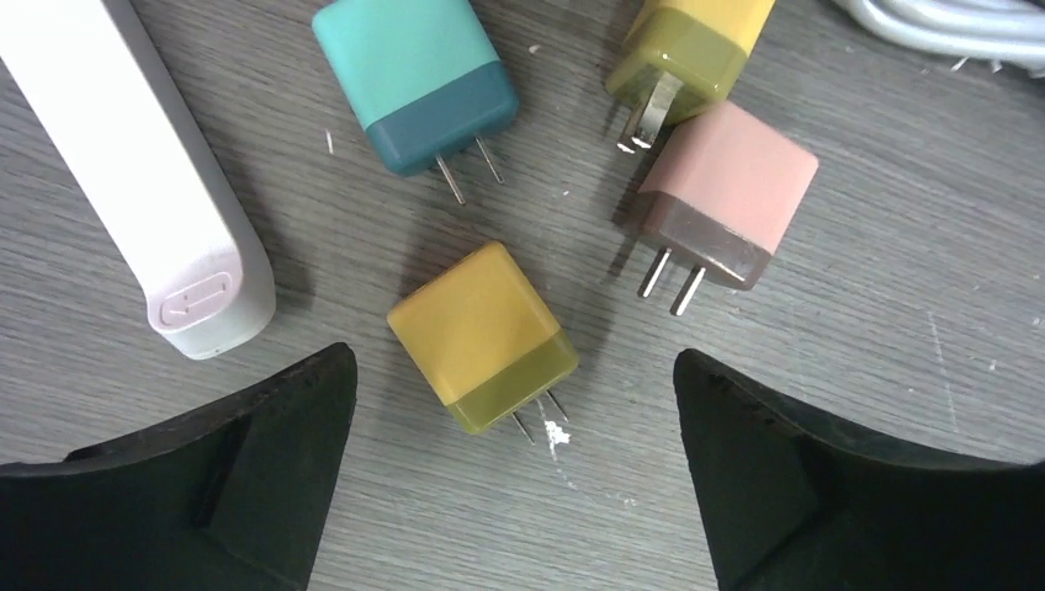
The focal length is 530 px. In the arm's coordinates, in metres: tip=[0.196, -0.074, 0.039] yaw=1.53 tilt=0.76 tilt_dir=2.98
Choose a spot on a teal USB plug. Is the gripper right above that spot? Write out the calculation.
Teal USB plug: pixel (412, 56)
Going straight down, the gripper lands at: (512, 360)
Error right in the picture ≈ -0.026 m
Error up in the picture ≈ 0.082 m
Picture right, in the arm's axes = (cos(yaw), sin(yaw)) = (cos(1.53), sin(1.53)) = (0.041, 0.999)
Picture up, in the arm's axes = (-sin(yaw), cos(yaw)) = (-0.999, 0.041)
Move = error right * picture right + error up * picture up = -0.026 * (0.041, 0.999) + 0.082 * (-0.999, 0.041) = (-0.083, -0.023) m
Target = tip + move = (0.196, -0.074) + (-0.083, -0.023) = (0.113, -0.097) m
Length of the move = sqrt((-0.083)^2 + (-0.023)^2) = 0.086 m
Lined up (within 0.02 m)? 0.086 >= 0.02, so no
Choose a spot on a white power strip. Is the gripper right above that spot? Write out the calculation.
White power strip: pixel (78, 49)
Going straight down, the gripper lands at: (512, 360)
Error right in the picture ≈ -0.112 m
Error up in the picture ≈ 0.083 m
Picture right, in the arm's axes = (cos(yaw), sin(yaw)) = (cos(1.53), sin(1.53)) = (0.041, 0.999)
Picture up, in the arm's axes = (-sin(yaw), cos(yaw)) = (-0.999, 0.041)
Move = error right * picture right + error up * picture up = -0.112 * (0.041, 0.999) + 0.083 * (-0.999, 0.041) = (-0.088, -0.108) m
Target = tip + move = (0.196, -0.074) + (-0.088, -0.108) = (0.108, -0.182) m
Length of the move = sqrt((-0.088)^2 + (-0.108)^2) = 0.139 m
Lined up (within 0.02 m)? 0.139 >= 0.02, so no
